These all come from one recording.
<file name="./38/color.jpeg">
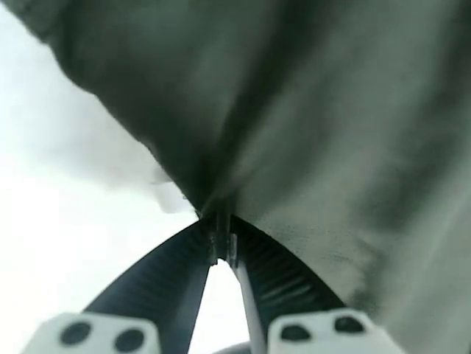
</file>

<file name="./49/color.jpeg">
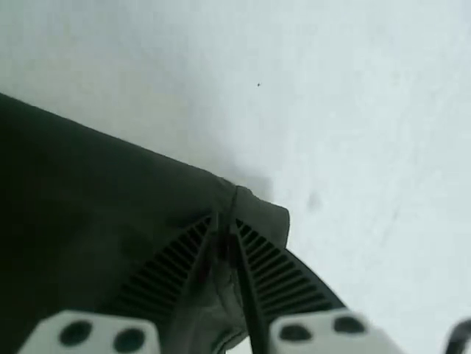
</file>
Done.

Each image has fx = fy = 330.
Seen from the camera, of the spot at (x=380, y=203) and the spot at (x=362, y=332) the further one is the spot at (x=380, y=203).
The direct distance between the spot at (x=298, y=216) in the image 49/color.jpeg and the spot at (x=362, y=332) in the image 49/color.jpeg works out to 8.5 centimeters.
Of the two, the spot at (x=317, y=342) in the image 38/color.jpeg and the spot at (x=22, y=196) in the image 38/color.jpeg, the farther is the spot at (x=22, y=196) in the image 38/color.jpeg.
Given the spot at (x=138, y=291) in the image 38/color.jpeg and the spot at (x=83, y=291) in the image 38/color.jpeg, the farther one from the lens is the spot at (x=83, y=291) in the image 38/color.jpeg.
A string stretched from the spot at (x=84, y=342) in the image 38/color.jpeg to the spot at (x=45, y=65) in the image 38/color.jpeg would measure 8.5 centimeters.
